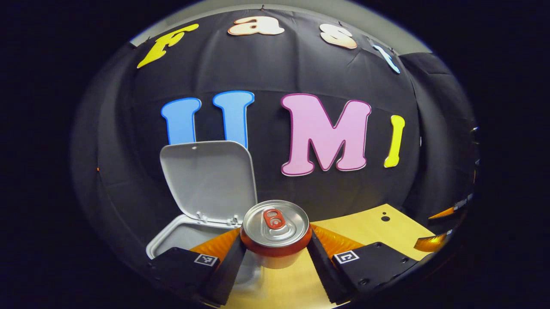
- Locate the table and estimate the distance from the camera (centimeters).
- (369,223), 49.7 centimetres
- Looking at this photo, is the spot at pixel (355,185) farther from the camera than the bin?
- Yes.
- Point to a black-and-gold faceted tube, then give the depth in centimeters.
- I don't see a black-and-gold faceted tube.
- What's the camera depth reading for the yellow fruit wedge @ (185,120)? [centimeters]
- I can't tell, because I don't see any yellow fruit wedge.
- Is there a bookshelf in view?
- No.
